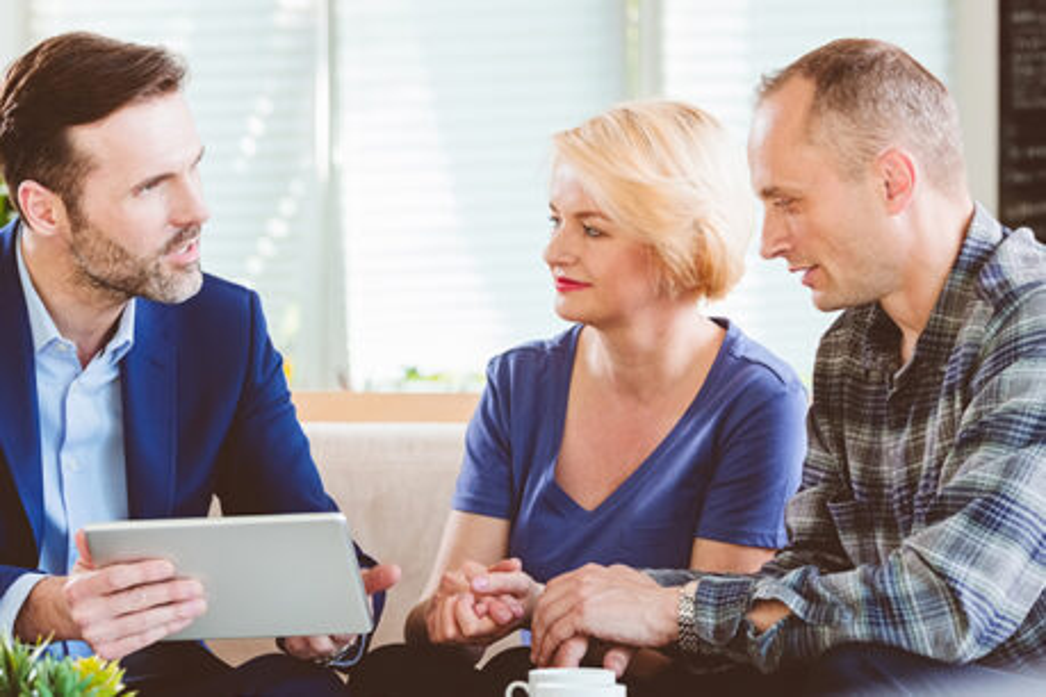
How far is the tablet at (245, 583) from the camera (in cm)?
180.5
